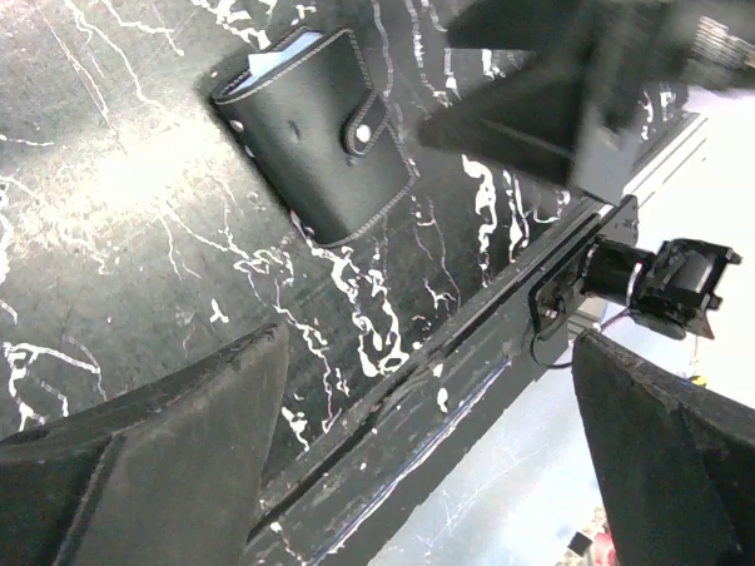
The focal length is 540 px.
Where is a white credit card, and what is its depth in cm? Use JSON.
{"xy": [263, 61], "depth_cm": 27.1}
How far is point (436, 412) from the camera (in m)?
0.478
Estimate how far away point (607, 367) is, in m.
0.122
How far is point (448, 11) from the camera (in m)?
0.354
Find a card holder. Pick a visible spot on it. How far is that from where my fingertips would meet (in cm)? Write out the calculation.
Where the fingertips would meet: at (427, 335), depth ≈ 14.9 cm
Card holder: at (307, 118), depth ≈ 27.2 cm
Forward = object depth - fingertip depth = 27.2 - 14.9 = 12.3 cm
Right of the fingertips ≈ -6.2 cm
Down from the fingertips ≈ -9.4 cm
Straight-line distance = √(forward² + right² + down²) = √(12.3² + (-6.2)² + (-9.4)²) = 16.7 cm
